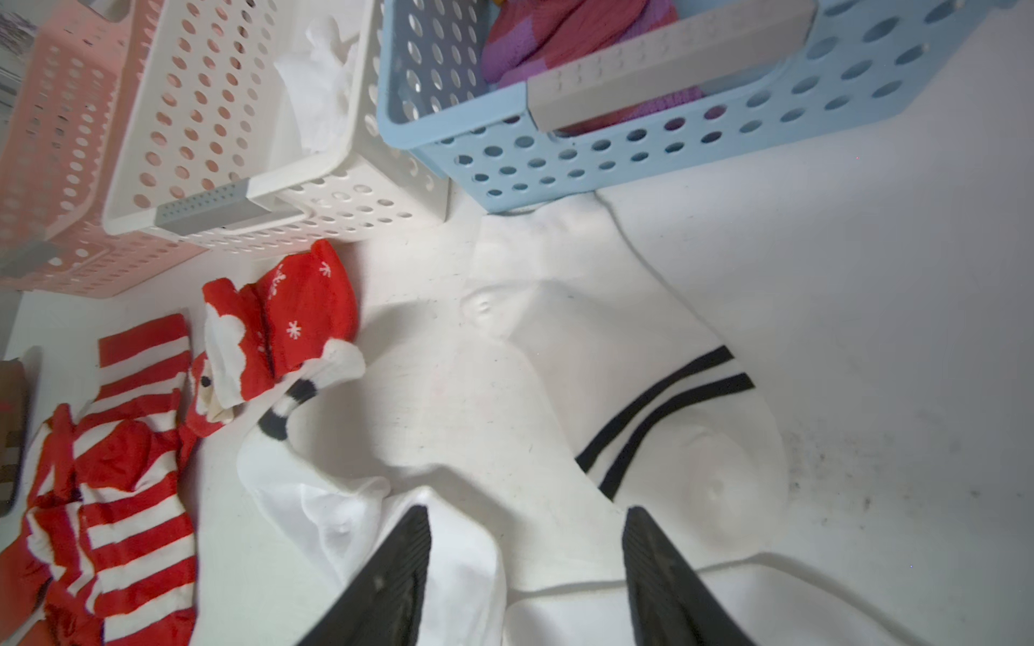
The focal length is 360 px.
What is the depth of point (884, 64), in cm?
12.0
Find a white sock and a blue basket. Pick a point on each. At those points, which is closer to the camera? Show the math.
White sock: pixel (565, 294), depth ≈ 18.6 cm
Blue basket: pixel (878, 48), depth ≈ 11.3 cm
Compare the depths: 11.3 < 18.6
Closer to the camera: blue basket
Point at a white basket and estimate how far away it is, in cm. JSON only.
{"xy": [213, 131], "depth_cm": 27.9}
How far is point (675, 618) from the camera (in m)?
0.065
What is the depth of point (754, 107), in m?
0.136
